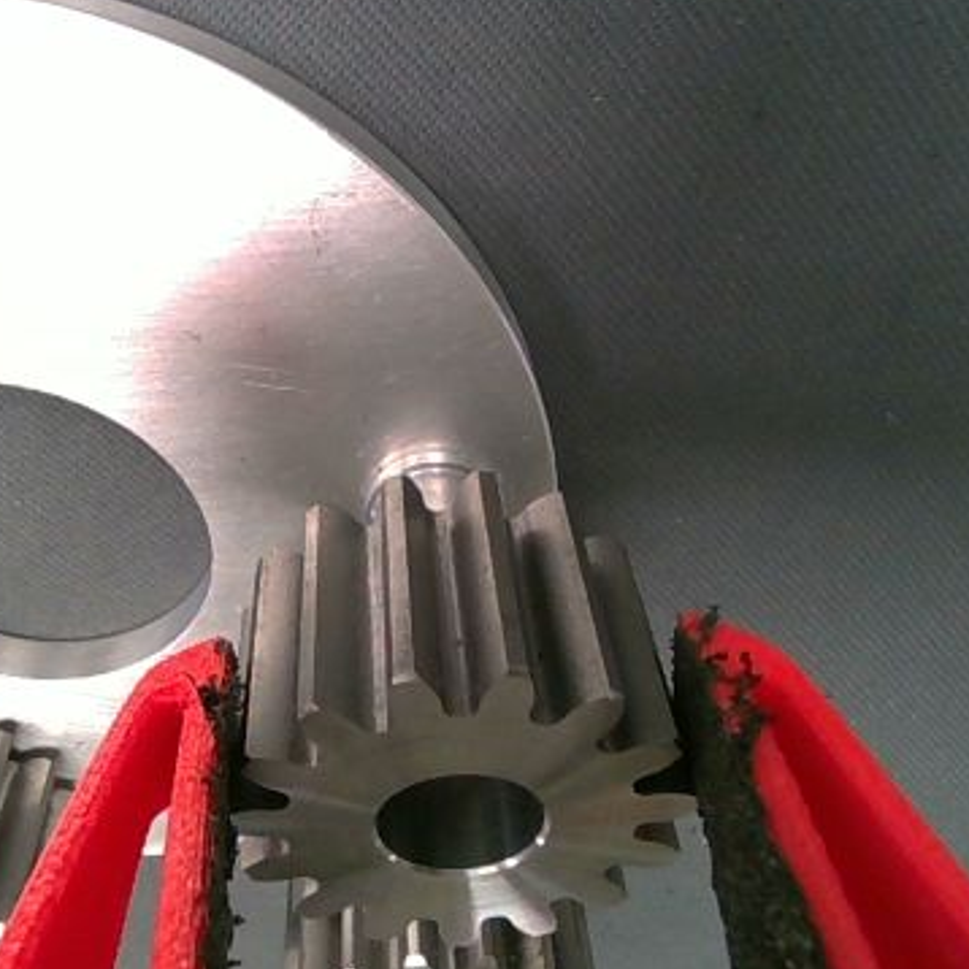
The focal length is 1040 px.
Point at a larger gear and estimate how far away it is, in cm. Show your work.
Pixel: (461, 718)
Endpoints: (248, 724), (664, 695)
Apparent size = sqrt((664 - 248)^2 + (724 - 695)^2) = 417 px
Physical size ≈ 3.4 cm
Depth = focal length * physical size / apparent size = 1040 * 3.4 / 417 = 8.5 cm
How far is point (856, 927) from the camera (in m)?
0.062
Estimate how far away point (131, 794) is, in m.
0.078
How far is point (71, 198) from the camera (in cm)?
10.4
